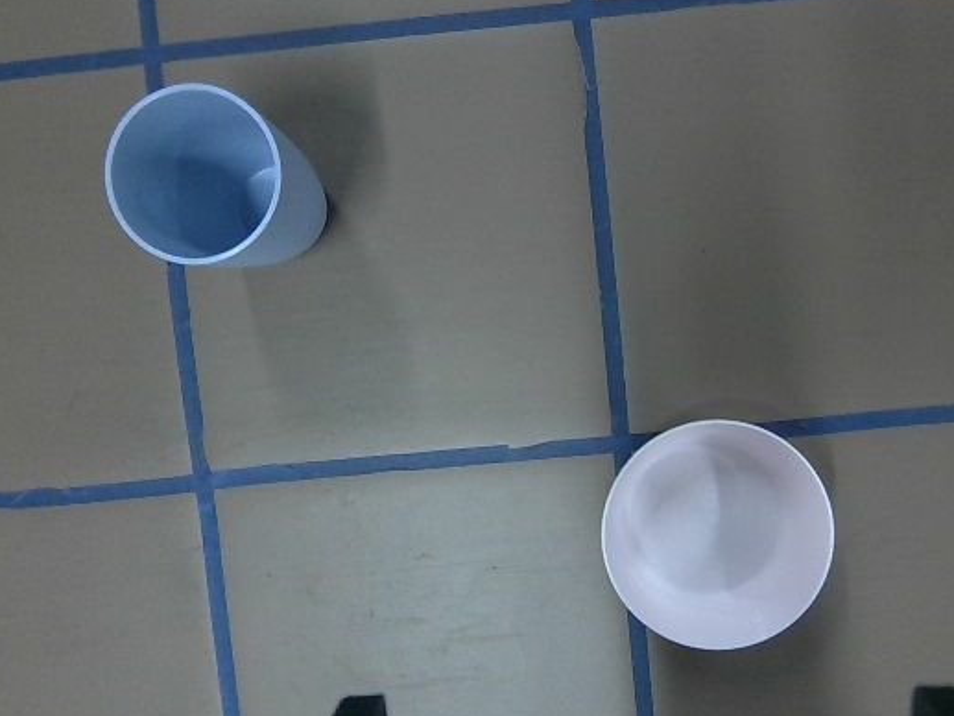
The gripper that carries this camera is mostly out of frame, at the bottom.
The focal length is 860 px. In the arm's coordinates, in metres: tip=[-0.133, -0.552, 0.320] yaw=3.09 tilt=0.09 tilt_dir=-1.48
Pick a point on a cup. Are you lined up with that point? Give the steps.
Cup: pixel (209, 187)
Going straight down, the gripper lands at: (613, 501)
Offset right in the image ≈ -0.209 m
Offset up in the image ≈ 0.170 m
Image right, in the arm's axes = (cos(yaw), sin(yaw)) = (cos(3.09), sin(3.09)) = (-0.999, 0.052)
Image up, in the arm's axes = (-sin(yaw), cos(yaw)) = (-0.052, -0.999)
Move = offset right × image right + offset up × image up = -0.209 × (-0.999, 0.052) + 0.170 × (-0.052, -0.999) = (0.200, -0.181) m
Target = tip + move = (-0.133, -0.552) + (0.200, -0.181) = (0.067, -0.733) m
Length of the move = √(0.200² + (-0.181)²) = 0.270 m
Lined up (within 0.02 m)? 0.270 ≥ 0.02, so no
